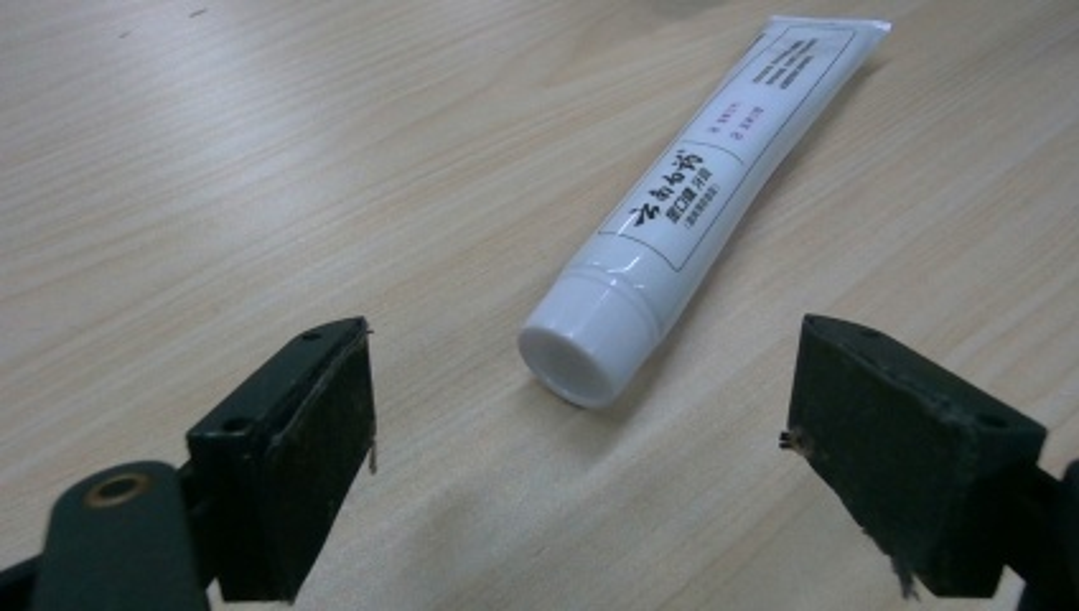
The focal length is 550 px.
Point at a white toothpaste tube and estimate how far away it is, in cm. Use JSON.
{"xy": [601, 322], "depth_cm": 12.1}
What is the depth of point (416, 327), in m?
0.153
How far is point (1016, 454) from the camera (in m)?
0.058
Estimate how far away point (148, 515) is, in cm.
5.7
